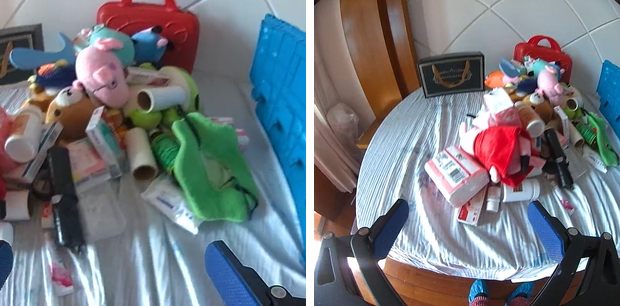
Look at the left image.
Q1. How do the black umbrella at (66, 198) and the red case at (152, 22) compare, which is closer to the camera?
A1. the black umbrella

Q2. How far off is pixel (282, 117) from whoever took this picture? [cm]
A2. 42.7 cm

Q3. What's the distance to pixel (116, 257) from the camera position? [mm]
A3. 295 mm

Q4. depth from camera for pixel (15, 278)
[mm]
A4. 242 mm

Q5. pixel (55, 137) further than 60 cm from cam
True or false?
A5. false

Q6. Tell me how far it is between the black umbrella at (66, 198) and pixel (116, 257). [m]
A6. 0.108 m

